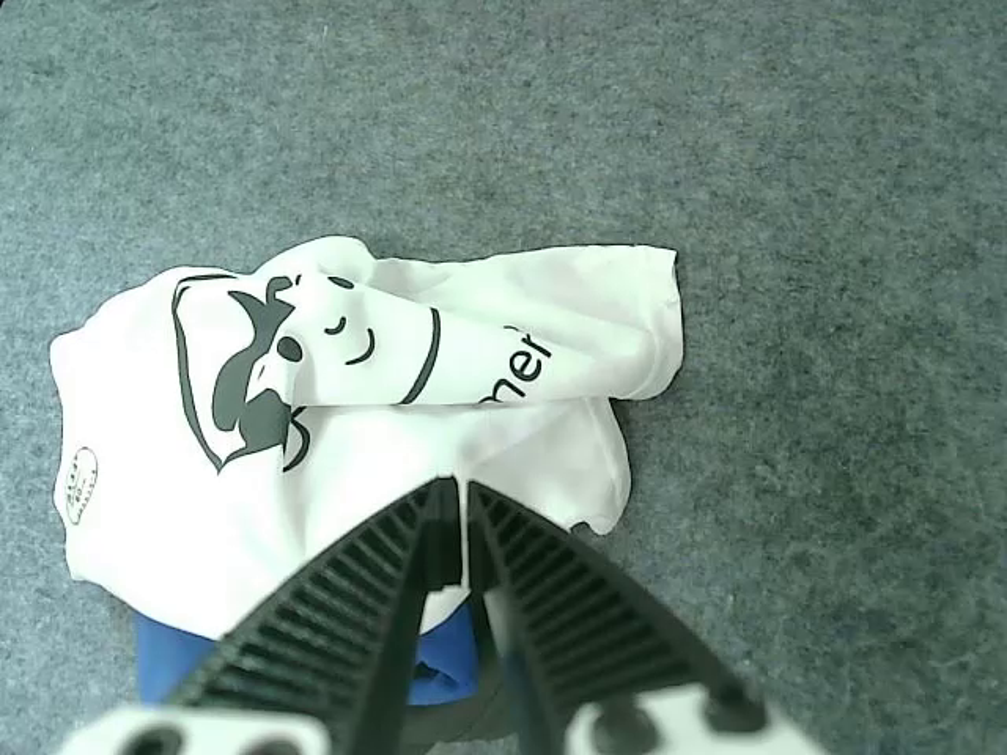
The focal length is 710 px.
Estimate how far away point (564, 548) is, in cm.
10.9
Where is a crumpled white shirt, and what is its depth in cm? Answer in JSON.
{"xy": [315, 409], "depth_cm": 25.6}
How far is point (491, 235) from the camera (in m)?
0.331
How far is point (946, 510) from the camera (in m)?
0.289
